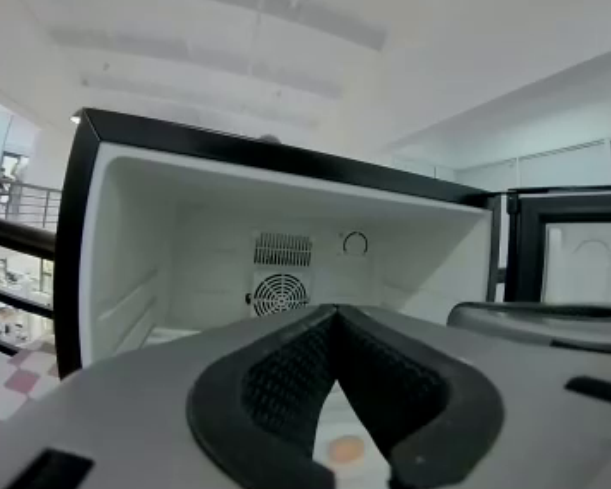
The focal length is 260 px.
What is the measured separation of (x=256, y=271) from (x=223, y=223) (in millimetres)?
85

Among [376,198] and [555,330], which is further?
[376,198]

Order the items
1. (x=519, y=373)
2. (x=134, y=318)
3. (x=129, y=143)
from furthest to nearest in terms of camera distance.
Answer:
(x=134, y=318) > (x=129, y=143) > (x=519, y=373)

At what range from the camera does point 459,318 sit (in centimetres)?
13.5

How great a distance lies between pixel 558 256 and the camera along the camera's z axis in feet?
0.617

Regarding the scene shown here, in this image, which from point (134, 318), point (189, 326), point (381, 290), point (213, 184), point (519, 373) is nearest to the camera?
point (519, 373)

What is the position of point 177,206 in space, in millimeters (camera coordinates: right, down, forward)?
(-182, -48, 352)

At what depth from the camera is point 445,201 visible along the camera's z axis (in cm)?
23.2

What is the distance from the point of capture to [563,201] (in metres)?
0.181

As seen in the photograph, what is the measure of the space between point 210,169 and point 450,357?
0.167 metres

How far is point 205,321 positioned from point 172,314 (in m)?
0.047

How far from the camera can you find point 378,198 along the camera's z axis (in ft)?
0.686

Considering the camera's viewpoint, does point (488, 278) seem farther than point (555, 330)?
Yes

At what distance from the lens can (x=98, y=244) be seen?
6.28 inches

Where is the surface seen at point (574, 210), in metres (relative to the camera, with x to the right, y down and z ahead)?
(0.257, -0.018, 0.174)

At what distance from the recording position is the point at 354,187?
200 millimetres

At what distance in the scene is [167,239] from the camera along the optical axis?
34.3cm

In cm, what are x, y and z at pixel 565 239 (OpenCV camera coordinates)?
(25.0, 1.0, 18.4)

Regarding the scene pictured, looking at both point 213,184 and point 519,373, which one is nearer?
point 519,373

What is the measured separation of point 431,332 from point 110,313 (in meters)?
0.224

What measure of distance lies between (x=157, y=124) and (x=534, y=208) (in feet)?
1.117

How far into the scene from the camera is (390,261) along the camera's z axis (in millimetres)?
421

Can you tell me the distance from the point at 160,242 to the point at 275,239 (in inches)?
6.34
